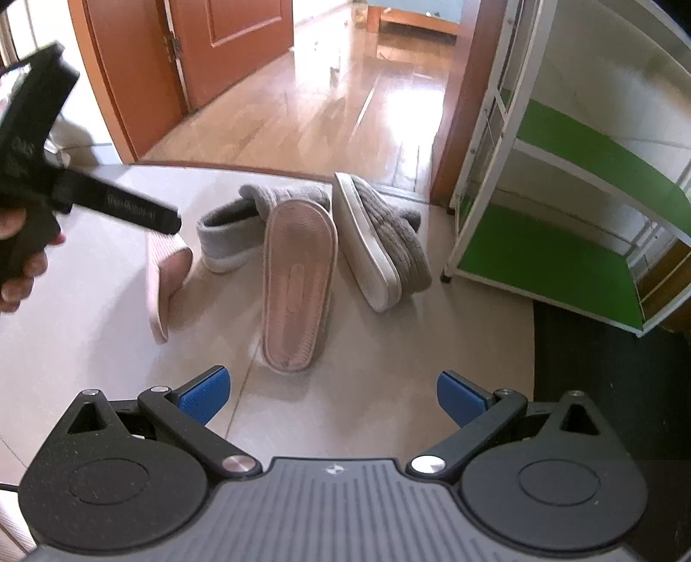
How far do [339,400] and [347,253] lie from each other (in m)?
0.224

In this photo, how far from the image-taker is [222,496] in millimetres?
47

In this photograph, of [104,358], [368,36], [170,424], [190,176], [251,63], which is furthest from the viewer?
[368,36]

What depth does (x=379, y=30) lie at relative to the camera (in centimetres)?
142.5

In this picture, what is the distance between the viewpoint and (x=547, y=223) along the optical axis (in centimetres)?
56.3

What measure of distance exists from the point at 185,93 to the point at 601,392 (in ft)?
4.007

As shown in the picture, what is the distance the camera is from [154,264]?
428 mm

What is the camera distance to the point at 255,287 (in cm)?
50.1

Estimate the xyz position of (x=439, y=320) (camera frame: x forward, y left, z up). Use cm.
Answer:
(48.6, -14.6, -2.8)

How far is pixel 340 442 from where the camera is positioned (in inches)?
15.38

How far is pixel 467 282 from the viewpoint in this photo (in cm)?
52.4

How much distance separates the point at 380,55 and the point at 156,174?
1119 millimetres

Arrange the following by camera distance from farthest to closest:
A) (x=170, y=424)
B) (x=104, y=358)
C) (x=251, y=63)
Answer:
(x=251, y=63), (x=104, y=358), (x=170, y=424)

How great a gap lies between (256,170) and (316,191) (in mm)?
223

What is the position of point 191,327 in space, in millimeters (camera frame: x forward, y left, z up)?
(461, 238, -39)

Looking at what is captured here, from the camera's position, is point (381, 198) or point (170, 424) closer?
point (170, 424)

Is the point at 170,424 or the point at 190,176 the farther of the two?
the point at 190,176

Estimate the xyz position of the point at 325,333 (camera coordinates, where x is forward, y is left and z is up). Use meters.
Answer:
(0.467, 0.029, -0.045)

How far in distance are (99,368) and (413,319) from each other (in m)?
0.520

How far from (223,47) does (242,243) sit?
0.767 metres

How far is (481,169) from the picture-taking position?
507mm

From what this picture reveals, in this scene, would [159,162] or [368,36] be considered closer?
[159,162]

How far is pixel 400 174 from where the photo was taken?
0.667 m
